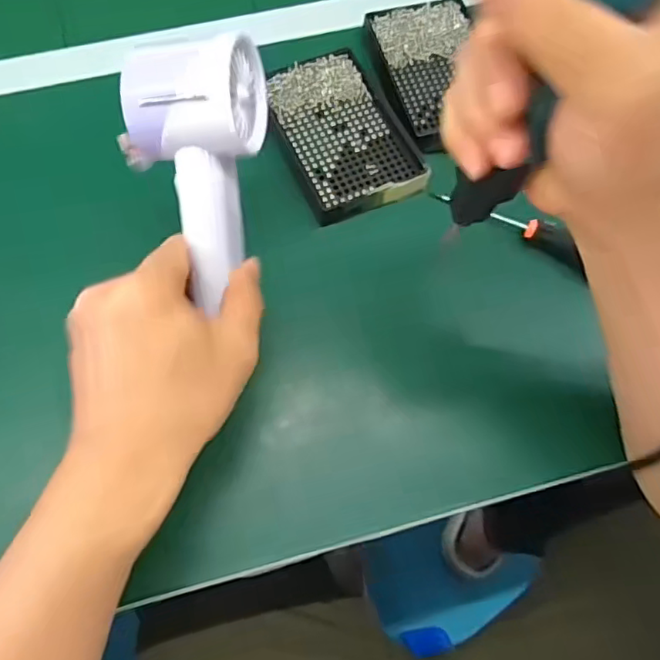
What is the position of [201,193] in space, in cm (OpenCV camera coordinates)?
(-7.1, -7.6, 29.5)

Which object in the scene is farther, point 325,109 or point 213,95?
point 325,109

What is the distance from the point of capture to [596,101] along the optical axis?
0.611ft

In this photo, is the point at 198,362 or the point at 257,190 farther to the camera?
the point at 257,190

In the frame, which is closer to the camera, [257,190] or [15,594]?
[15,594]

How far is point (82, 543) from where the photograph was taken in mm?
246

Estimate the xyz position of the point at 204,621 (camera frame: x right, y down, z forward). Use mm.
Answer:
(-151, 324, 698)

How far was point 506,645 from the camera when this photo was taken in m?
0.518

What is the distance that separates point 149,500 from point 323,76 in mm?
344

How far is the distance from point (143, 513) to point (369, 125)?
12.64 inches

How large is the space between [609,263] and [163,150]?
224 millimetres

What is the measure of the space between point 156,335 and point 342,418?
0.516 feet

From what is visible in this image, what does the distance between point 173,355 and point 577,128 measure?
188 mm

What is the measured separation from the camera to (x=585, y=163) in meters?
0.211

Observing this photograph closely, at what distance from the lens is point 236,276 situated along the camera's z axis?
12.30 inches

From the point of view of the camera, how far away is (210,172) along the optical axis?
0.950 ft

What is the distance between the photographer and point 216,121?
26.8 centimetres

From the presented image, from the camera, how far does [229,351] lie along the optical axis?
27.5cm

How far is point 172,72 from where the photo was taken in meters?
0.259

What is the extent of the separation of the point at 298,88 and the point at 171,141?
19.5 centimetres

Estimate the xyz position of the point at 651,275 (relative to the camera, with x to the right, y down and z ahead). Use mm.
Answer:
(134, -26, 255)
